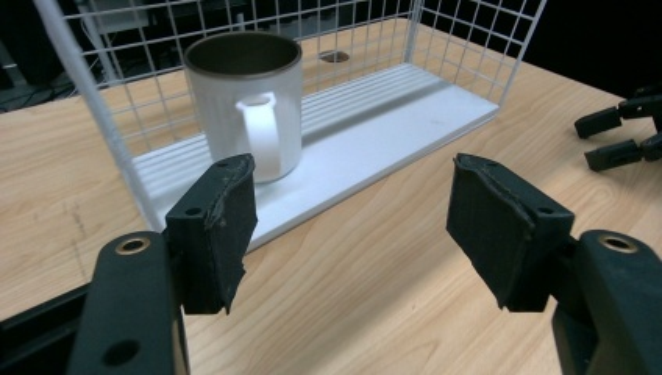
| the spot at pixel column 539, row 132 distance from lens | 16 inches |
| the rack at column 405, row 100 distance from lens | 16 inches |
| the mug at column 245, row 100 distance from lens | 9 inches |
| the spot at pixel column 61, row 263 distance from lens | 10 inches |
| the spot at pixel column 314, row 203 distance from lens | 11 inches |
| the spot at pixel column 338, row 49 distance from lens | 22 inches |
